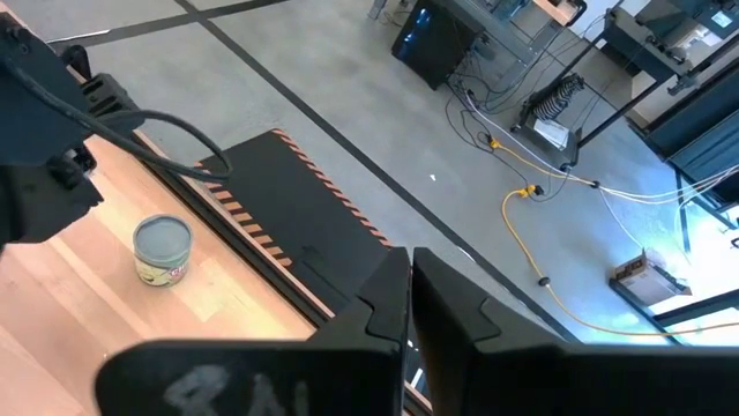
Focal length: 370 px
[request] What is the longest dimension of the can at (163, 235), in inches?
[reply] roughly 3.7 in
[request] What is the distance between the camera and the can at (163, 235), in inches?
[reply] roughly 17.7 in
